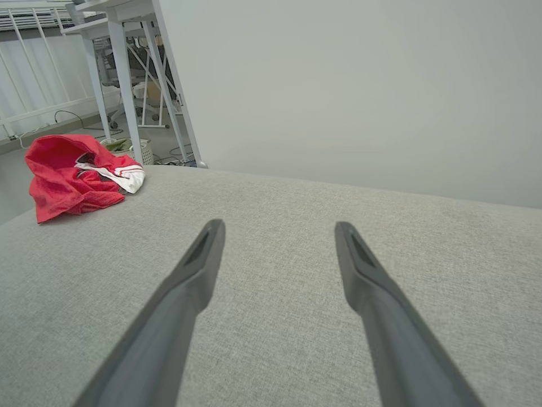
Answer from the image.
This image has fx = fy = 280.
<question>How far into the scene is the point at (x=241, y=371), counting from the camera? A rough figure will do.</question>
<answer>19cm.</answer>
<question>distance from the point at (x=13, y=262) to the point at (x=283, y=176)? A rough figure will do.</question>
<answer>56cm.</answer>
<question>Compute the norm of the vector from the point at (x=426, y=280) to the point at (x=241, y=371). A rough figure will do.</question>
<answer>17cm.</answer>
<question>Tell which is farther away: the point at (x=426, y=280) or the point at (x=97, y=57).</question>
<answer>The point at (x=97, y=57).</answer>
<question>am i right that the point at (x=393, y=38) is further from camera than the point at (x=13, y=262)
Answer yes or no.</question>
<answer>Yes.</answer>
<question>I'd like the distance from the camera to the point at (x=283, y=176). A rough figure will do.</question>
<answer>75cm.</answer>
<question>What's the z-distance of the point at (x=81, y=277) from the camera? A rough figure will do.</question>
<answer>30cm.</answer>
